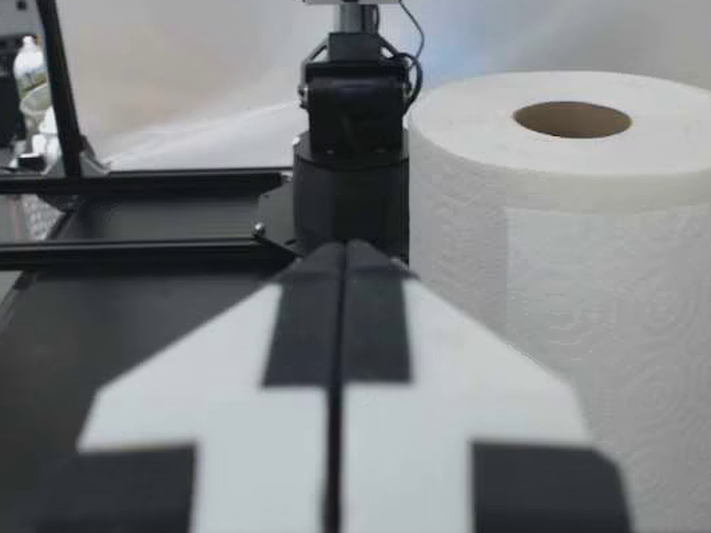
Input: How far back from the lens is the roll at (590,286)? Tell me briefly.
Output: Measured from the camera, the roll at (590,286) is 0.324 metres away.
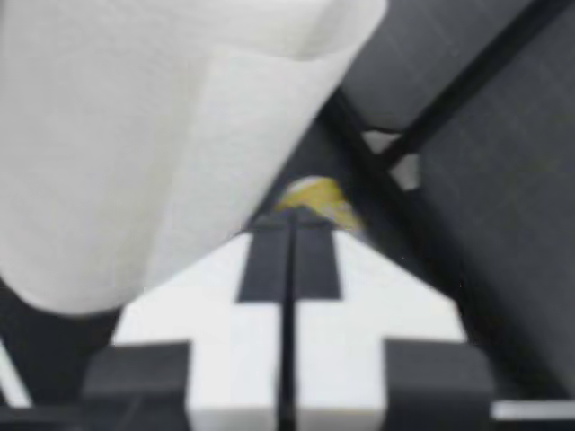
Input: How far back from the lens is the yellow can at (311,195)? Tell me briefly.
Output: Measured from the camera, the yellow can at (311,195) is 0.502 metres away.
